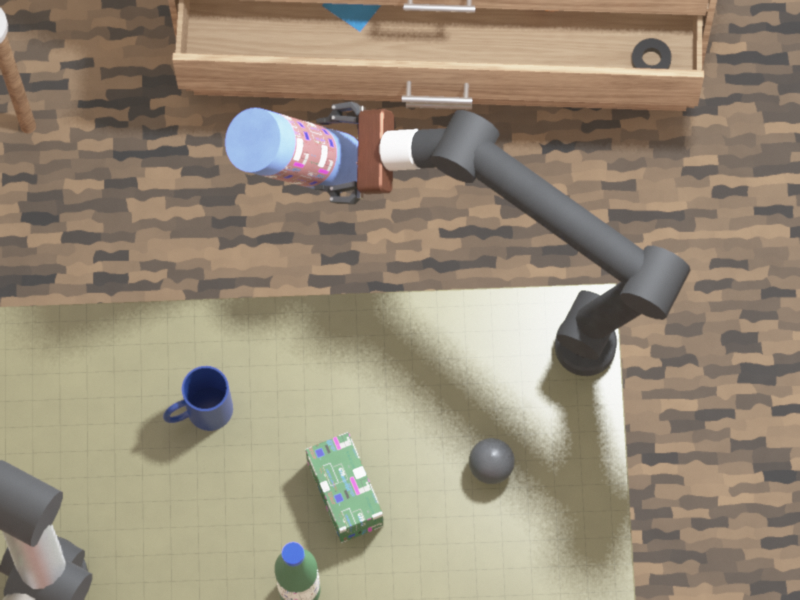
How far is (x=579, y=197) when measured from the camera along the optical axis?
18.699 ft

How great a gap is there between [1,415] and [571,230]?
93.4 centimetres

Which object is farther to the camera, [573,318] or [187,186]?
[187,186]

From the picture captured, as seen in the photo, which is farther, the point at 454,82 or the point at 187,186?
the point at 187,186

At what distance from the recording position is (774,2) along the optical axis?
5809mm

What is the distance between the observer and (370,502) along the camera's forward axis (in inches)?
180.83

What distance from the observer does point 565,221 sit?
14.248 ft

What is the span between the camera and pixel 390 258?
5.67 m

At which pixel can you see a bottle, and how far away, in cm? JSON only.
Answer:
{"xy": [297, 574], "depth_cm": 446.2}

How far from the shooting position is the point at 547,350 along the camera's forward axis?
4738mm

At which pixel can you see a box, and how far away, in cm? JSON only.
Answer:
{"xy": [344, 487], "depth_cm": 460.0}

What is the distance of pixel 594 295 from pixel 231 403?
550 mm

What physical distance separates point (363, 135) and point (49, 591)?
0.77 metres

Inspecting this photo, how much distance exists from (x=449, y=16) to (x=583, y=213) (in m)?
1.20

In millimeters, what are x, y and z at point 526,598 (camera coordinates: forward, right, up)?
(4625, 181, -428)

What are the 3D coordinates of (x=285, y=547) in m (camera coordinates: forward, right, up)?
(4.415, -0.157, -0.339)

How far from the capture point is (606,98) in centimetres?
540.9

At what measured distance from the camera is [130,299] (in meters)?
5.65
